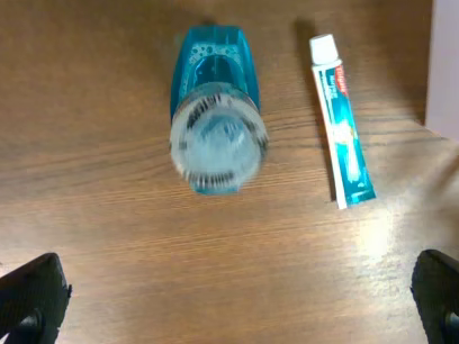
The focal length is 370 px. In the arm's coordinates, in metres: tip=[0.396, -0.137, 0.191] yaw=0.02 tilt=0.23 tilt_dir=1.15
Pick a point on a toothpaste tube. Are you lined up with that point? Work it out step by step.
Toothpaste tube: at (353, 186)
Spot straight below the gripper: (218, 121)
Error right in the picture: about 0.112 m
Error up in the picture: about -0.054 m
Picture right, in the arm's axes = (cos(yaw), sin(yaw)) = (cos(0.02), sin(0.02)) = (1.000, 0.020)
Picture up, in the arm's axes = (-sin(yaw), cos(yaw)) = (-0.020, 1.000)
Move = error right * picture right + error up * picture up = 0.112 * (1.000, 0.020) + (-0.054) * (-0.020, 1.000) = (0.113, -0.052) m
Target = tip + move = (0.396, -0.137) + (0.113, -0.052) = (0.509, -0.189) m
Length of the move = sqrt(0.113^2 + (-0.052)^2) = 0.124 m
Lined up (within 0.02 m)? 0.124 >= 0.02, so no
